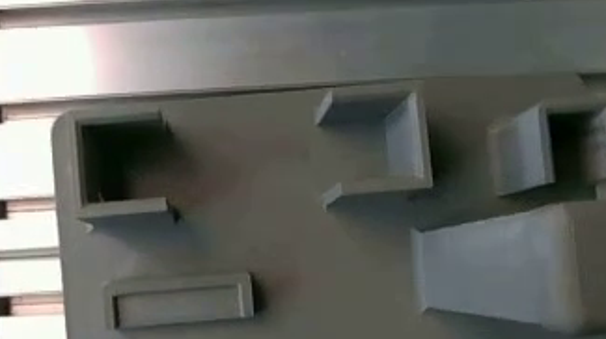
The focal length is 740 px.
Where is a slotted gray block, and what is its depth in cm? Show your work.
Location: (578, 269)
Endpoints: (544, 206), (555, 331)
Span in the image = √((555 − 544)² + (331 − 206)²) = 125 px
Real span ≈ 2.7 cm
Depth = focal length × real span ÷ span in the image = 740 × 2.7 ÷ 125 = 16.0 cm
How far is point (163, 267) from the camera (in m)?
0.30
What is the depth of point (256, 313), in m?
0.29
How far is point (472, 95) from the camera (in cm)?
29.8
